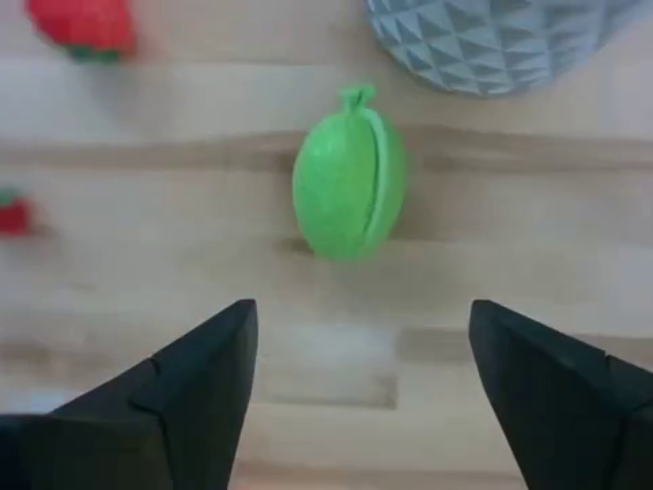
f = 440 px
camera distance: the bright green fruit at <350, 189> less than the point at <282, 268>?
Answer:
Yes.
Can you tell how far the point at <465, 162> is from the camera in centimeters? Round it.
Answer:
23
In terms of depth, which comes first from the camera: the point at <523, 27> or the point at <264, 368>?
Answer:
point at <523, 27>
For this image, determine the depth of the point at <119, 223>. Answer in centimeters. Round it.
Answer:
24
